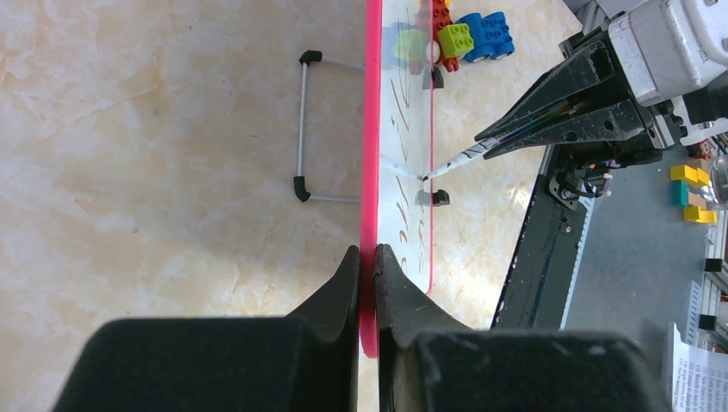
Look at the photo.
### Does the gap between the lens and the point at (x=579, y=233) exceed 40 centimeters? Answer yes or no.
yes

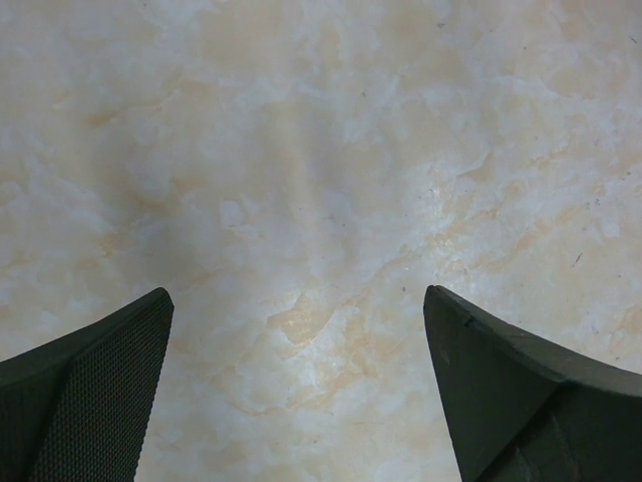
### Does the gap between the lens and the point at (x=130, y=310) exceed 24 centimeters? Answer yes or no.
no

